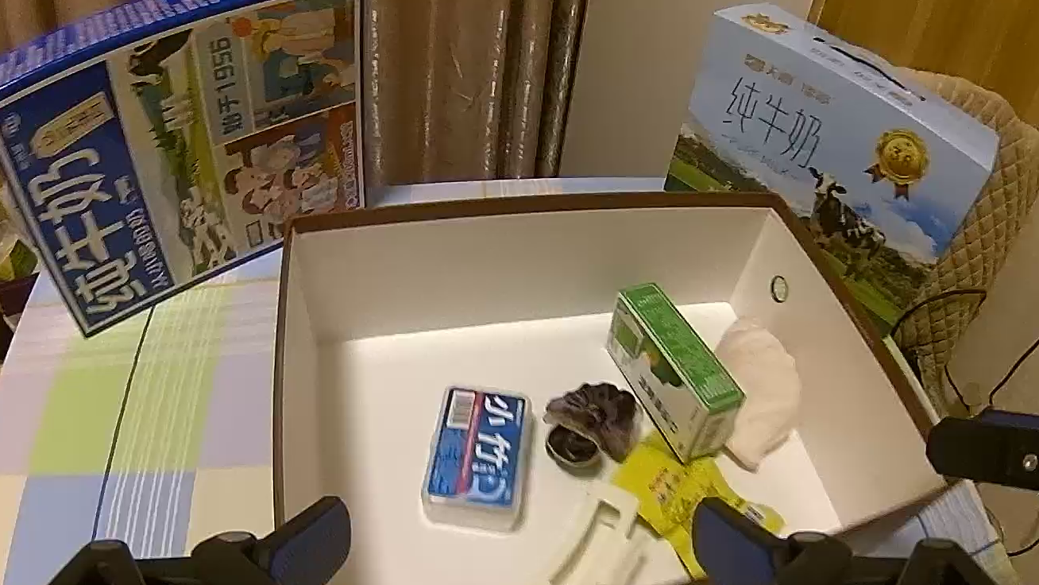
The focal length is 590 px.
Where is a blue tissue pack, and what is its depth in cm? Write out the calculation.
Location: (480, 458)
Endpoints: (469, 526), (485, 390)
Size in pixels = sqrt((485 - 469)^2 + (526 - 390)^2) = 137 px
Real size: about 8.4 cm
Distance from the camera = focal length * real size / size in pixels = 590 * 8.4 / 137 = 36.2 cm
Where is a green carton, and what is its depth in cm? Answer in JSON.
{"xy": [677, 366], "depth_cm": 35.8}
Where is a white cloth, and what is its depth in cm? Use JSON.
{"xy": [764, 382], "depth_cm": 38.3}
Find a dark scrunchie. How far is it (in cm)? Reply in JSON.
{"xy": [589, 422], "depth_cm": 35.2}
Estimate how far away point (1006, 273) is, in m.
0.719
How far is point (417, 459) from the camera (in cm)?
37.1
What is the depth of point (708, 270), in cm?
45.0
